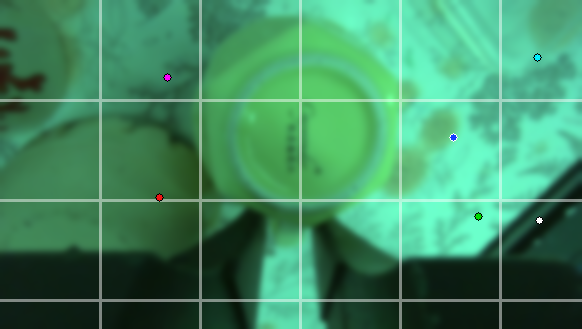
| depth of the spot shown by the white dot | 10.0 inches |
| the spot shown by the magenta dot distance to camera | 7.0 inches |
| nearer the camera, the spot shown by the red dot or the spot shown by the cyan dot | the spot shown by the red dot |
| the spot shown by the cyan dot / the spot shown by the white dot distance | 5.5 inches |
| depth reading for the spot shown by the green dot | 9.5 inches |
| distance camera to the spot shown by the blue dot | 8.5 inches |
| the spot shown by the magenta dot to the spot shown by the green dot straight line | 10.1 inches |
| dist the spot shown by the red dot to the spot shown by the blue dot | 7.9 inches |
